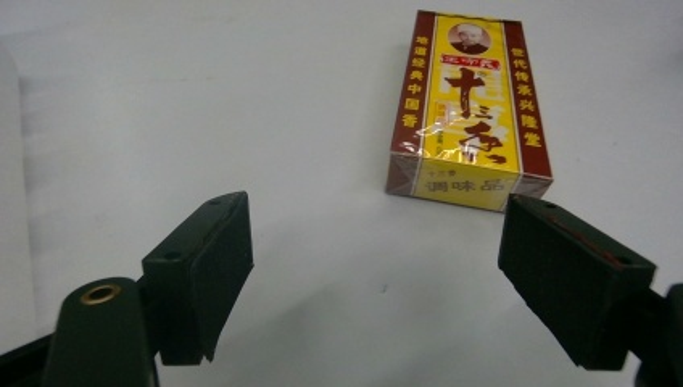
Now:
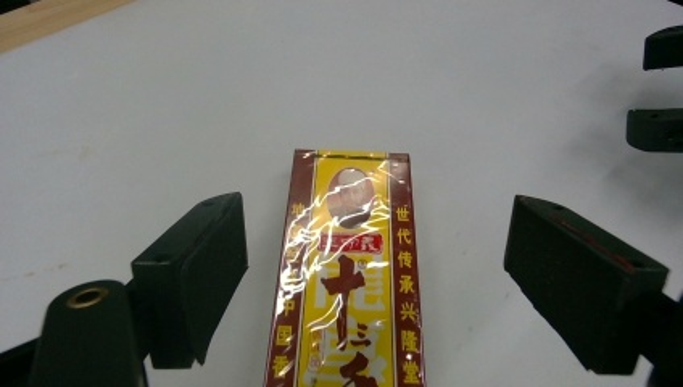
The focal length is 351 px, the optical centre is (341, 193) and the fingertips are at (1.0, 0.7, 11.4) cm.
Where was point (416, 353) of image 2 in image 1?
[536, 129]
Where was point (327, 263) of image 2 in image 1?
[450, 70]
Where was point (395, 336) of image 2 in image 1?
[515, 117]
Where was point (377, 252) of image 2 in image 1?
[495, 69]
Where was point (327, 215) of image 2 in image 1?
[448, 45]
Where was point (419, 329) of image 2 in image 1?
[539, 116]
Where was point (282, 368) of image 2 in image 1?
[411, 121]
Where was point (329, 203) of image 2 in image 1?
[450, 40]
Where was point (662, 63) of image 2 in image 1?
out of view
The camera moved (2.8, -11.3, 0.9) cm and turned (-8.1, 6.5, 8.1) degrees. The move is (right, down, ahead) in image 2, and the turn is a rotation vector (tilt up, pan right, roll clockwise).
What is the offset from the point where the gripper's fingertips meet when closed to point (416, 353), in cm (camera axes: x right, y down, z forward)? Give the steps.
In image 1: (536, 129)
Lens distortion: small
Without the rotation = (536, 129) rotated by (8.1, -6.5, -8.1) degrees = (480, 57)
Disparity in y = 57 − 353 = -296 px
Pixels from centre = 57 − 193 = -136 px
Depth = (focal length × move down − pixels from centre × move ahead) ÷ disparity = (351 × (-11.3) − (-136) × 0.9) ÷ (-296) = (-3966.3 − (-122.4)) ÷ (-296) = -3843.9 ÷ (-296) = 13.0 cm
Right of the camera = (x − centre x) × depth ÷ focal length = (416 − 341) × 13.0 ÷ 351 = 2.8 cm
Down from the camera = (y − centre y) × depth ÷ focal length = (353 − 193) × 13.0 ÷ 351 = 5.9 cm
Offset = (right, down, depth) − fingertips = (2.8, 5.9, 13.0) − (1.0, 0.7, 11.4) = (1.8, 5.2, 1.6) cm
Would the fingertips close on that exact spot? no
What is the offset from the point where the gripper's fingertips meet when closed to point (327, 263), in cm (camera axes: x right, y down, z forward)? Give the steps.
In image 1: (450, 70)
Lens distortion: small
Without the rotation = (450, 70) rotated by (8.1, -6.5, -8.1) degrees = (391, 3)
Disparity in y = 3 − 263 = -260 px
Pixels from centre = 3 − 193 = -190 px
Depth = (focal length × move down − pixels from centre × move ahead) ÷ disparity = (351 × (-11.3) − (-190) × 0.9) ÷ (-260) = (-3966.3 − (-171)) ÷ (-260) = -3795.3 ÷ (-260) = 14.6 cm
Right of the camera = (x − centre x) × depth ÷ focal length = (327 − 341) × 14.6 ÷ 351 = -0.6 cm
Down from the camera = (y − centre y) × depth ÷ focal length = (263 − 193) × 14.6 ÷ 351 = 2.9 cm
Offset = (right, down, depth) − fingertips = (-0.6, 2.9, 14.6) − (1.0, 0.7, 11.4) = (-1.6, 2.2, 3.2) cm
Would the fingertips close on that exact spot? no
